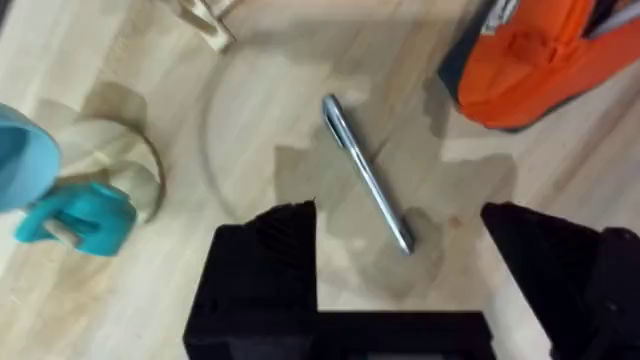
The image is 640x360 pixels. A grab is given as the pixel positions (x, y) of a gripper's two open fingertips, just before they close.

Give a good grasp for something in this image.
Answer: [[351, 186], [388, 166]]

